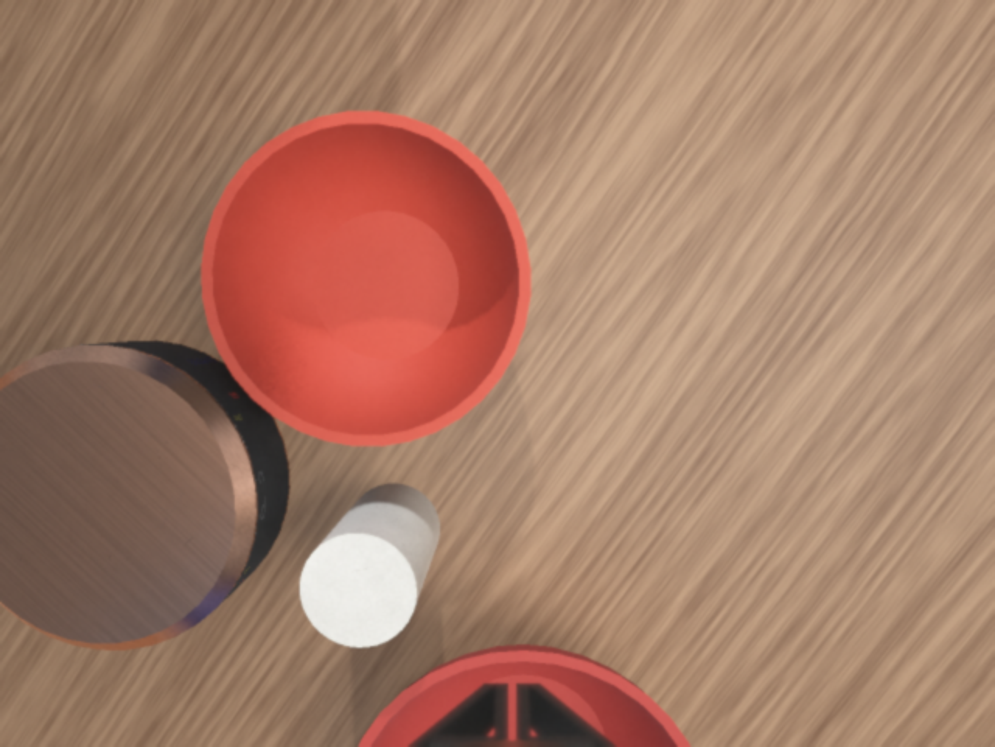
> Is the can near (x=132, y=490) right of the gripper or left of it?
left
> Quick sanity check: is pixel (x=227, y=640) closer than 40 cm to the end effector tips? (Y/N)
Y
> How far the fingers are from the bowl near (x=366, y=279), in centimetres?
14.1 cm
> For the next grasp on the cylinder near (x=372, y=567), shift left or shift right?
left
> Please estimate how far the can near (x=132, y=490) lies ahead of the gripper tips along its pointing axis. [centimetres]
9.0 cm
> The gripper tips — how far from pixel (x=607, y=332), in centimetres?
13.4 cm
